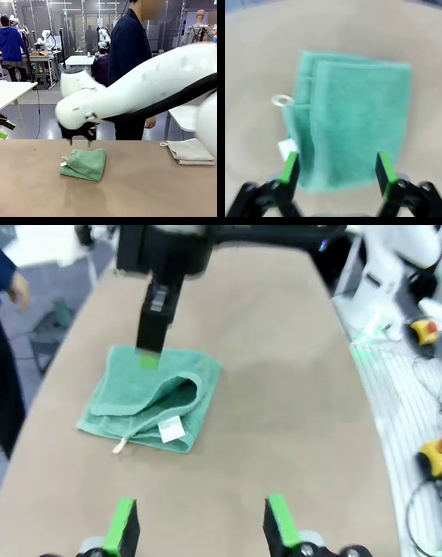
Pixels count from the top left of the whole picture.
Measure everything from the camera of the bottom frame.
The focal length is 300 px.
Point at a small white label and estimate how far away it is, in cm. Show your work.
Pixel: (171, 429)
Edges: (160, 433), (182, 425)
Span in the image = √((182 - 160)² + (433 - 425)²) = 23 px
Real span ≈ 3.3 cm
Distance = focal length × real span / span in the image = 300 × 3.3 / 23 = 43.0 cm
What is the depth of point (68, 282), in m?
2.324
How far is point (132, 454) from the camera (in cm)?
42.2
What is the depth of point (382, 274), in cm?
64.6
